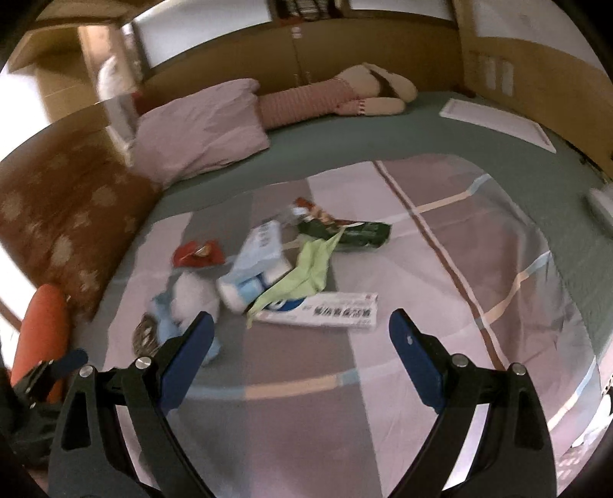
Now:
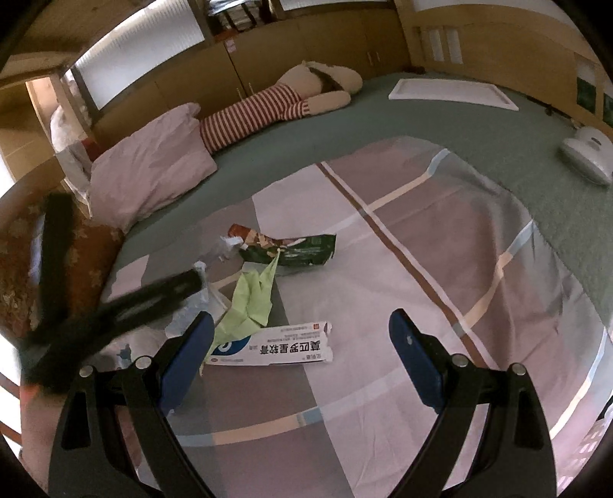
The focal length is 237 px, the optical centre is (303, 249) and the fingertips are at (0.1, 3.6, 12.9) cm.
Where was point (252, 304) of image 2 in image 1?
[313, 269]
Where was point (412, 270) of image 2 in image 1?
[448, 268]
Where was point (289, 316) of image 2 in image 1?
[340, 286]
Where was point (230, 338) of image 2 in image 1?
[286, 297]
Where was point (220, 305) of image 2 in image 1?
[283, 264]
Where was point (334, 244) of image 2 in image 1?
[388, 232]
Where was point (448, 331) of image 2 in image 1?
[471, 322]
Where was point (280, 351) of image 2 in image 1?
[333, 313]
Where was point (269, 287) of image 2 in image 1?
[327, 258]
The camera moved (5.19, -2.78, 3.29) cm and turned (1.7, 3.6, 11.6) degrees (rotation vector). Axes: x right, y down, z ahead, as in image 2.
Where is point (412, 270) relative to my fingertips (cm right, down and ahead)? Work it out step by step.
Same point in image 1: (448, 268)
Lens distortion: too large to triangulate
Depth by eye ≈ 24.2 cm
Right of the camera ≈ 12.1 cm
Down from the camera ≈ 2.4 cm
From the fingertips = (right, down, depth) - fingertips = (12.1, 2.4, 24.2) - (0.1, 3.6, 12.9) = (12.0, -1.2, 11.3) cm
Between the fingers? no
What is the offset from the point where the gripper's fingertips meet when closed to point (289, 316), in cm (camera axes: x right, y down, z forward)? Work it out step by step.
Same point in image 1: (340, 286)
Lens distortion: small
Corrected for the turn = (340, 286) rotated by (-1.7, -3.6, -11.6) degrees = (332, 286)
Disparity in x = 332 - 289 = 43 px
Pixels from centre = 332 - 303 = 29 px
Depth = (focal length · move right - pixels from centre · move ahead) / disparity = (237 · 5.19 - 29 · 3.29) / 43 = (1230.03 - 95.41) / 43 = 1134.62 / 43 = 26.4 cm
Right of the camera ≈ -1.6 cm
Down from the camera ≈ 7.8 cm
From the fingertips = (right, down, depth) - fingertips = (-1.6, 7.8, 26.4) - (0.1, 3.6, 12.9) = (-1.7, 4.2, 13.5) cm
Between the fingers? no
